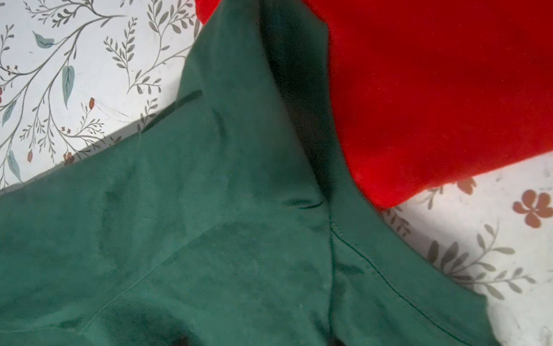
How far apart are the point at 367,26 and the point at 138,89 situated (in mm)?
167

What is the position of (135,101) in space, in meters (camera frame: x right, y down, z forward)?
(-0.108, -0.050, 0.222)

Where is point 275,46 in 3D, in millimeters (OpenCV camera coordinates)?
(-1, -57, 147)

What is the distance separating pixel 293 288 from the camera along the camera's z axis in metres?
0.174

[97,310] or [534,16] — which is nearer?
[534,16]

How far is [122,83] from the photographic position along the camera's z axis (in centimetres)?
22.5

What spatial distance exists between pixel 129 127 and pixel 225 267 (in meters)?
0.127

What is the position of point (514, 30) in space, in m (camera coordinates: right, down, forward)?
(0.094, -0.052, 0.127)

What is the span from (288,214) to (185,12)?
154 mm

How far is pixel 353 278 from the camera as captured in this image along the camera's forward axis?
171 millimetres

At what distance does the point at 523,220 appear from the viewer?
15.8 centimetres

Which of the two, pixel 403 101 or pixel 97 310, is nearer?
pixel 403 101

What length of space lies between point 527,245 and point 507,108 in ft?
0.245

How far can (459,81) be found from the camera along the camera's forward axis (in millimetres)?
130

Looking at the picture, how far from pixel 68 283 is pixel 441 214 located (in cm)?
26.8

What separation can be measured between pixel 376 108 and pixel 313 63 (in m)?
0.036

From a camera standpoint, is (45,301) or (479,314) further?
(45,301)

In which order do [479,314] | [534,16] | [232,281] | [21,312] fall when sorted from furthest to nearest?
[21,312], [232,281], [479,314], [534,16]

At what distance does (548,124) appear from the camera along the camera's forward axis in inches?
4.94

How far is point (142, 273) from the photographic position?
0.202m

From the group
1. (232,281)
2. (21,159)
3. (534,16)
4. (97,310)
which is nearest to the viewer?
(534,16)

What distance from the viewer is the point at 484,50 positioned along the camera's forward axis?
12.8 centimetres

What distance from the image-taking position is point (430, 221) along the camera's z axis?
0.170 m
